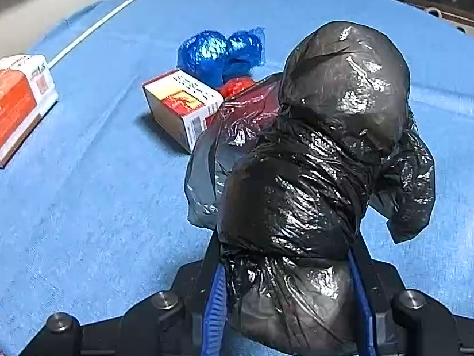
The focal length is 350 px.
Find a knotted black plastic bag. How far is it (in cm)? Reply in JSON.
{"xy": [324, 163], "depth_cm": 10.7}
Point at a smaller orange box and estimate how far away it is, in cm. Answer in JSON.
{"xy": [183, 103], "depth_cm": 31.7}
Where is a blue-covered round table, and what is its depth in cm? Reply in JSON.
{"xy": [65, 209], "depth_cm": 27.2}
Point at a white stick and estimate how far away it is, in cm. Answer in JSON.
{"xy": [92, 29], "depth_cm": 57.8}
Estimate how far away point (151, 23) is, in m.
0.587
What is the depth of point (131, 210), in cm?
27.8
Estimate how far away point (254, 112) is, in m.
0.129
